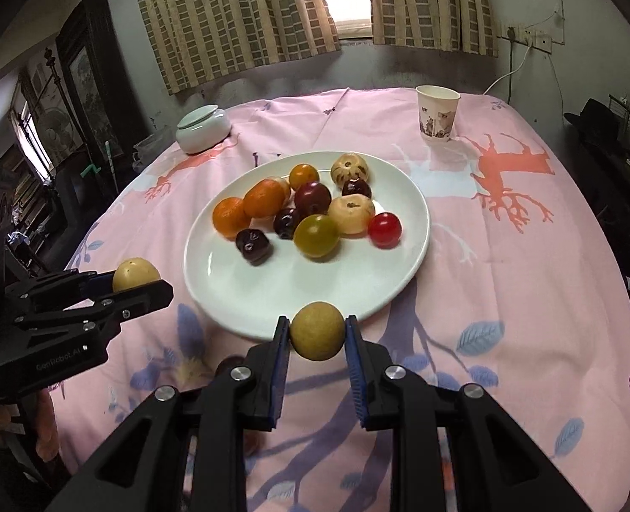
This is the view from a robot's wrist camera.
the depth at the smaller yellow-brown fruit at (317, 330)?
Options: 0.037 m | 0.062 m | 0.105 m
0.105 m
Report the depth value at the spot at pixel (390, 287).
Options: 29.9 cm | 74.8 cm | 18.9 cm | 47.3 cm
18.9 cm
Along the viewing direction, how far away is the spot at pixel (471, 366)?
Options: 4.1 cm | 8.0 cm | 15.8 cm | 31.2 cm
15.8 cm
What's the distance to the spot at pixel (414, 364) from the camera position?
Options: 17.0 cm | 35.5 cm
17.0 cm
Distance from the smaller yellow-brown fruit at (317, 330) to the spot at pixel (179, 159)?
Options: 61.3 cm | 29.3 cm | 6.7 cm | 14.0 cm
61.3 cm
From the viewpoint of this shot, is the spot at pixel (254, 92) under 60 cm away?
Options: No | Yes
No
